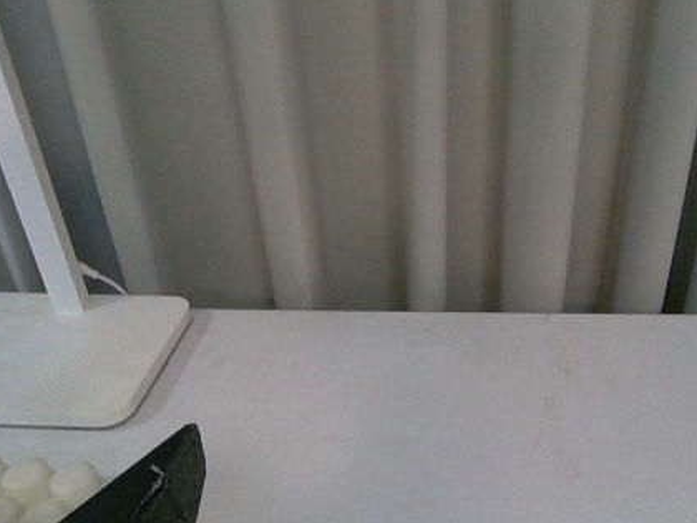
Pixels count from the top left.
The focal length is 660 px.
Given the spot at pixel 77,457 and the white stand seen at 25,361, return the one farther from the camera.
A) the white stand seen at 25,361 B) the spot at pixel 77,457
A)
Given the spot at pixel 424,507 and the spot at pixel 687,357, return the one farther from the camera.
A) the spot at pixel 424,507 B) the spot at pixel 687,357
B)
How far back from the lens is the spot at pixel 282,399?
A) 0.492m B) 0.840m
A)
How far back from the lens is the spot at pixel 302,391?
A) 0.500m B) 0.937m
A)
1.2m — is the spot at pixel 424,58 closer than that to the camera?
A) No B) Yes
B)
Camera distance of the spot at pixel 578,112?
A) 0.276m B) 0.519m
B)
